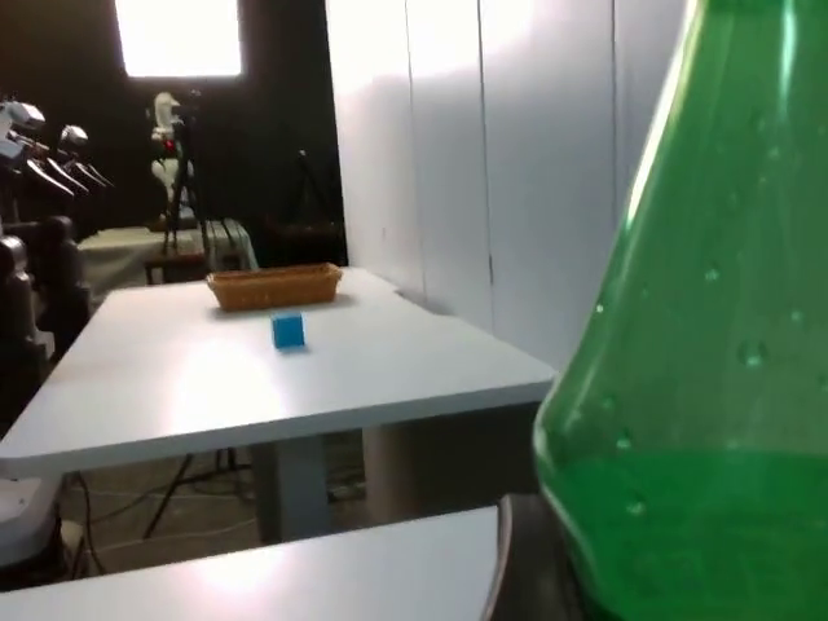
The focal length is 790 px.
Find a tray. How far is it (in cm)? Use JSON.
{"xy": [300, 285], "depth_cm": 177.4}
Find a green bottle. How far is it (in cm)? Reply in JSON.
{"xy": [682, 426], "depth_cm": 8.1}
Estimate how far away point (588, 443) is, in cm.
8.7
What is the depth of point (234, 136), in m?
4.89
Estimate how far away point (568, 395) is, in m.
0.09
